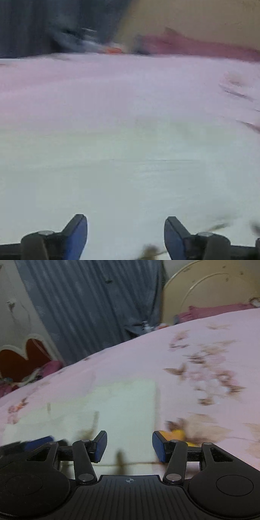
Operator: Depth to the pale cream cloth at (x=65, y=179), please.
Robot: 23.0 cm.
Operator: does the point at (x=78, y=95) sit further than 20 cm away from the lens
Answer yes or no.
Robot: Yes.
Operator: How distant is the point at (x=23, y=162) from the pale cream cloth at (x=65, y=179)?
Robot: I'd say 4.2 cm.
Operator: In this picture, how far from the camera is the pink floral bedspread at (x=95, y=87)?
Robot: That's 37.9 cm.
Operator: How far is the point at (x=193, y=70) from me, looking through this camera?
Robot: About 51.2 cm from the camera.
